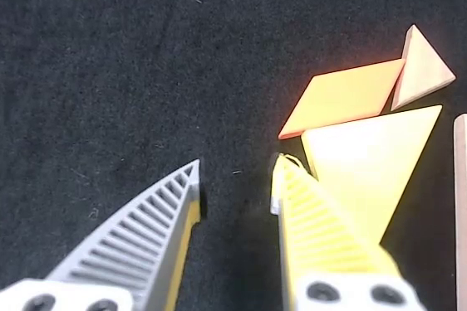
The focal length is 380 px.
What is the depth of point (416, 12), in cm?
20.4
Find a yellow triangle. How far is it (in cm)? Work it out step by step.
Pixel: (364, 159)
Edge pixels: (312, 129), (409, 174)
Apparent size = √((409 − 312)² + (174 − 129)²) = 107 px
Actual size ≈ 4.6 cm
Distance = focal length × actual size ÷ apparent size = 380 × 4.6 ÷ 107 = 16.3 cm
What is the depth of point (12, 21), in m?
0.193
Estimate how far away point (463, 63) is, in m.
0.194
